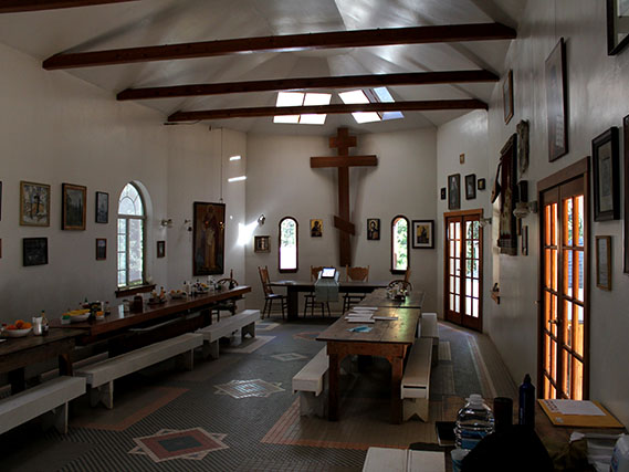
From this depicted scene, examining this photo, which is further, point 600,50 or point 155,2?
point 155,2

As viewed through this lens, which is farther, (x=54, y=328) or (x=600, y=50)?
(x=54, y=328)

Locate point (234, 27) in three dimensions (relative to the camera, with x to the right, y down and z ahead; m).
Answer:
(-1.35, -3.55, 8.75)

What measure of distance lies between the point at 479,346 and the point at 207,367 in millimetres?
4838

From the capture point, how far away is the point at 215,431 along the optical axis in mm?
5117

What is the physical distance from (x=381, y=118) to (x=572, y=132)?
966cm

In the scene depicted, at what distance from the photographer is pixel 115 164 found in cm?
911

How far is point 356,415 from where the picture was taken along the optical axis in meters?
5.63

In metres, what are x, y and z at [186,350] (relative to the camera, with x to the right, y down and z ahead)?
(-1.84, 1.65, 7.40)

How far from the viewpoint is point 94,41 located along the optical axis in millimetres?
7411

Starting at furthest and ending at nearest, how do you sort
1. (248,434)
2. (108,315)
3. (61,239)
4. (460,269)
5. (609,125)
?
1. (460,269)
2. (61,239)
3. (108,315)
4. (248,434)
5. (609,125)

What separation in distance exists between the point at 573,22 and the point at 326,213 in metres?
10.2

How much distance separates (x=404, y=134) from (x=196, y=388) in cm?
890

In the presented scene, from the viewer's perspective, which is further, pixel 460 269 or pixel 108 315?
pixel 460 269

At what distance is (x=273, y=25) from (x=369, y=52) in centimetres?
233

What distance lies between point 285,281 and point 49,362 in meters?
6.72

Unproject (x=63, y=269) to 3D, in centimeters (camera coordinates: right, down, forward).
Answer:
(-384, 51, 789)

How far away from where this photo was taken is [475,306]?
35.6 ft

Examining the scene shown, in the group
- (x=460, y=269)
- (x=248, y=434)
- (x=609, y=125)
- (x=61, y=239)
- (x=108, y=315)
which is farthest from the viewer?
(x=460, y=269)

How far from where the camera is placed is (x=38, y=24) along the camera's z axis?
6.68m

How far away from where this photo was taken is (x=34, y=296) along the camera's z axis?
23.8ft

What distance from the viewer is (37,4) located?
5425 millimetres

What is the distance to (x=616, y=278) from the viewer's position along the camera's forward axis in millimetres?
2833
